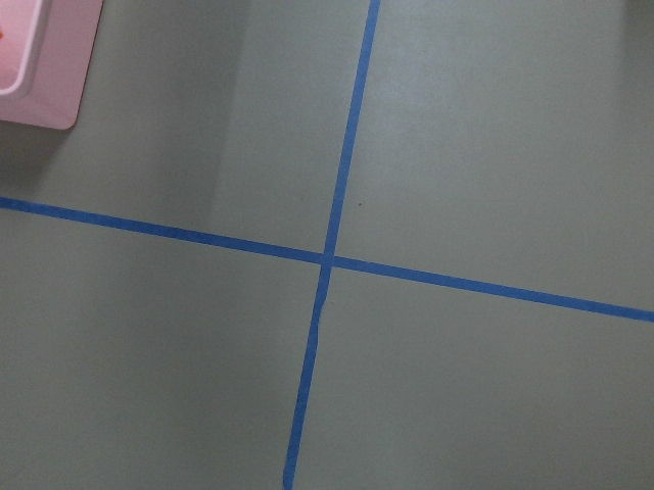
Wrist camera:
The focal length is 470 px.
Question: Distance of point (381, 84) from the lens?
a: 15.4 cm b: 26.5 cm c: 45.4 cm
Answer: c

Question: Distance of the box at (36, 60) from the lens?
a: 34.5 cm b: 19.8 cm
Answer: a

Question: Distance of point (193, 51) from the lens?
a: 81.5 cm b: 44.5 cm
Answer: b

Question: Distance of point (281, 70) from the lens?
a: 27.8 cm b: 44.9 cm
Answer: b

